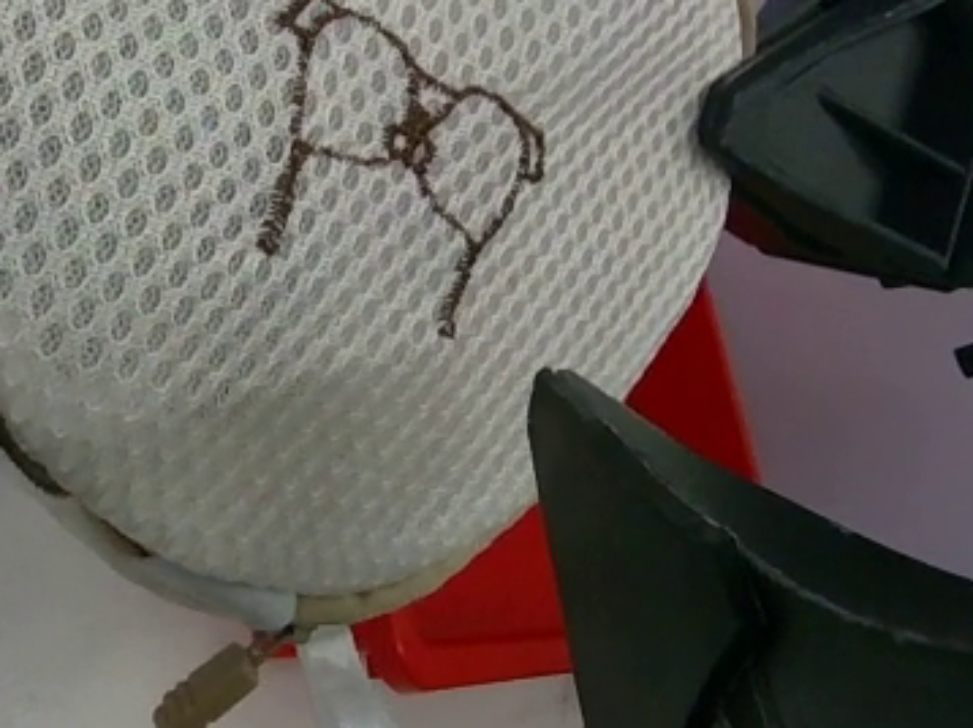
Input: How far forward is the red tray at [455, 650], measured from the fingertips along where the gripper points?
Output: 5.2 cm
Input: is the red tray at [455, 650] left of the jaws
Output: no
